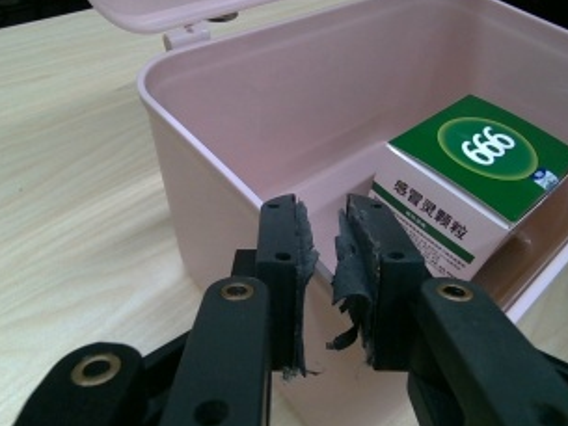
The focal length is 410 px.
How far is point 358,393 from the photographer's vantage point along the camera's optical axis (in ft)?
0.403

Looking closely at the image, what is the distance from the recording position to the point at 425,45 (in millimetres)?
272

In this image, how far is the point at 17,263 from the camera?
243mm

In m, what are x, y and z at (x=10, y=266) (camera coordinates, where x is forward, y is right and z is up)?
(0.241, -0.164, -0.032)

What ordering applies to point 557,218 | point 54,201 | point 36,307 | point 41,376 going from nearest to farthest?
point 41,376
point 36,307
point 557,218
point 54,201

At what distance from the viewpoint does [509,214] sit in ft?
0.623

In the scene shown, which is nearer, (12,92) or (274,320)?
(274,320)

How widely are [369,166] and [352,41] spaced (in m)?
0.103

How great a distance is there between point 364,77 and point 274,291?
224 millimetres

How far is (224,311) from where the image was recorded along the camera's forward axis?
66 millimetres

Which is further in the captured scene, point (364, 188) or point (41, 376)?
point (364, 188)

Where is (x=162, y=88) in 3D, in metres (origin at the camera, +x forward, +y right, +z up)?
(0.175, -0.053, 0.054)

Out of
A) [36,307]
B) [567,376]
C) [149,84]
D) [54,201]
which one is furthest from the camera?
[54,201]

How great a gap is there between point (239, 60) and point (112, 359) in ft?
0.549

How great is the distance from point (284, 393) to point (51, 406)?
0.166 metres

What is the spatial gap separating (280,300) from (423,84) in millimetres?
260

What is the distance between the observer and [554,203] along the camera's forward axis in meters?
0.250

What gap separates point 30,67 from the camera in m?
0.376

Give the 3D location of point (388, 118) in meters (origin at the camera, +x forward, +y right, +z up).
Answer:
(0.313, 0.081, 0.074)

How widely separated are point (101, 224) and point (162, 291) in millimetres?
69

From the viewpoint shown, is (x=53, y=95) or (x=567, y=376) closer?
(x=567, y=376)

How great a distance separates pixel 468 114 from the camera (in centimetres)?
24.1

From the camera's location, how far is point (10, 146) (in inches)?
12.07
